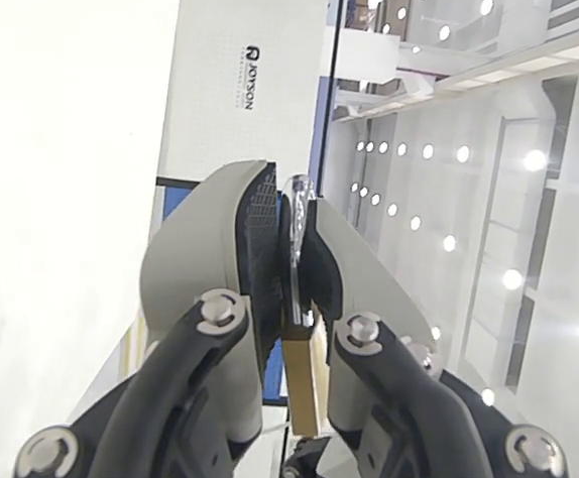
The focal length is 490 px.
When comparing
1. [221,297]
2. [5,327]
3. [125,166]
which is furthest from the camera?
[125,166]

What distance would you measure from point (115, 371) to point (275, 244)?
11.213 feet

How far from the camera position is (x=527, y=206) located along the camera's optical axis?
532.4 centimetres

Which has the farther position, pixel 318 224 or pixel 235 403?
pixel 318 224

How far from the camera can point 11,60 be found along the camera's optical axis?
0.26 m

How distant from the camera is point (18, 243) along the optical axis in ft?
1.01

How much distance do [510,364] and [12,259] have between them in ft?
19.40

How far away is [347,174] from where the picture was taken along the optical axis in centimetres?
752.1

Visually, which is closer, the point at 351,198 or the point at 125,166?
the point at 125,166

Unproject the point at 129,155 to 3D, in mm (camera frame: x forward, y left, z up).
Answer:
(533, 177, 92)

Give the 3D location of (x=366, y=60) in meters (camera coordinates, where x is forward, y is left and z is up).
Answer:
(6.058, -0.995, 2.305)

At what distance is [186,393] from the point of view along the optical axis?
0.08 metres

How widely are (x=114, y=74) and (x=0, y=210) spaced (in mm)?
202

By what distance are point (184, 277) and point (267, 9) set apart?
3.04 meters

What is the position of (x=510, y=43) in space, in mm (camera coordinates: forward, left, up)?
(5097, -2450, 2155)

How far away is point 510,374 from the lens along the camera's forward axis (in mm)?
5366

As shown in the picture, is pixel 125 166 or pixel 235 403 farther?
pixel 125 166

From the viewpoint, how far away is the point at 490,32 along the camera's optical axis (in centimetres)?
563.9

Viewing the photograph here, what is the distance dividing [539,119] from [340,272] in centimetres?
590.2

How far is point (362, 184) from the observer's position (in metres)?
7.56

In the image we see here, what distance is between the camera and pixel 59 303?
1.300 feet

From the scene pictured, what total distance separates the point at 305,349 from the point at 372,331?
42 millimetres

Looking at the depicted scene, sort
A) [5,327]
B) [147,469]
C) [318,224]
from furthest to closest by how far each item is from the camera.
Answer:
[5,327], [318,224], [147,469]
